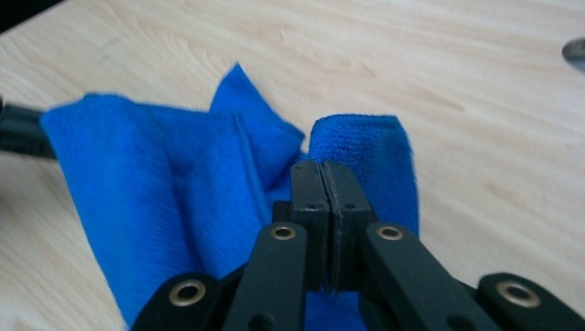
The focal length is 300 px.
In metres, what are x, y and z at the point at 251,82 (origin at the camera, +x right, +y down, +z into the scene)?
(-0.035, -0.072, 0.261)

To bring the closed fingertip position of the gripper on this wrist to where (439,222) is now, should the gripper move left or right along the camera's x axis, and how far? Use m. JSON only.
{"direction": "right", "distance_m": 0.077}

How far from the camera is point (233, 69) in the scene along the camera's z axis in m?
0.251

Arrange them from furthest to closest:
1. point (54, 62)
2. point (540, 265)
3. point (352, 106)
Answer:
1. point (54, 62)
2. point (352, 106)
3. point (540, 265)

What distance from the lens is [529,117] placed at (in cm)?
20.6

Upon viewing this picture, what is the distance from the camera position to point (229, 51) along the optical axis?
0.950 ft

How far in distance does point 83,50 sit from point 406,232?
385mm

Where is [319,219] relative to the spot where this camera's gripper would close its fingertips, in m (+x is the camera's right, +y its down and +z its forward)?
(-0.002, 0.008, -0.034)

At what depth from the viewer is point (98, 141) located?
0.487 ft

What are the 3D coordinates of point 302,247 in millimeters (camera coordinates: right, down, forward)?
(2, 18, 66)

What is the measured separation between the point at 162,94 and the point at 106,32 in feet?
0.485

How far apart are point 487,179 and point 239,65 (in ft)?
0.663

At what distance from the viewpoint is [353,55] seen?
0.264 metres

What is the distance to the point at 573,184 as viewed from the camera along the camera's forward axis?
0.176 meters

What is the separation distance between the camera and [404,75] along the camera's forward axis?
244 mm

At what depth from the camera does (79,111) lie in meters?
0.156

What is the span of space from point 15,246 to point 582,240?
0.341 metres

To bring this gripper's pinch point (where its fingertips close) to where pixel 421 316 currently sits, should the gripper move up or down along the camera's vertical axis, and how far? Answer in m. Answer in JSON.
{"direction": "down", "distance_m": 0.017}

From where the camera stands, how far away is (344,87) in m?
0.243

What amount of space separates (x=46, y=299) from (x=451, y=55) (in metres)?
0.335

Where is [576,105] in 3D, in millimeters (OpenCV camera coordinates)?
(197, -41, 207)

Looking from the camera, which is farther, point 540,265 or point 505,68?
point 505,68

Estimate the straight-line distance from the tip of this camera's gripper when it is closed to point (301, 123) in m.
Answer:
0.121

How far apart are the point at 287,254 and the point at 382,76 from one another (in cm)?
21.7

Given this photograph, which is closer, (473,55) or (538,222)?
(538,222)

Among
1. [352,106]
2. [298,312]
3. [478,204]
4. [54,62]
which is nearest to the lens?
[298,312]

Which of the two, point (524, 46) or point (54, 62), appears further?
point (54, 62)
